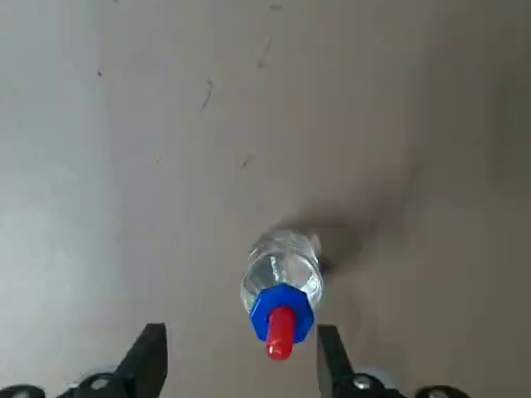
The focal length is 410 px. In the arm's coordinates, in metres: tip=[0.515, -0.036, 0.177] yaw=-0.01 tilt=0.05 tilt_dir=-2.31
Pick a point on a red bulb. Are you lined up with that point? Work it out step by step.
Red bulb: pixel (281, 333)
Going straight down, the gripper lands at: (261, 237)
Offset right in the image ~ 0.015 m
Offset up in the image ~ -0.024 m
Image right, in the arm's axes = (cos(yaw), sin(yaw)) = (cos(-0.01), sin(-0.01)) = (1.000, -0.010)
Image up, in the arm's axes = (-sin(yaw), cos(yaw)) = (0.010, 1.000)
Move = offset right * image right + offset up * image up = 0.015 * (1.000, -0.010) + (-0.024) * (0.010, 1.000) = (0.015, -0.024) m
Target = tip + move = (0.515, -0.036) + (0.015, -0.024) = (0.530, -0.060) m
Length of the move = sqrt(0.015**2 + (-0.024)**2) = 0.028 m
Lined up (within 0.02 m)? 0.028 >= 0.02, so no
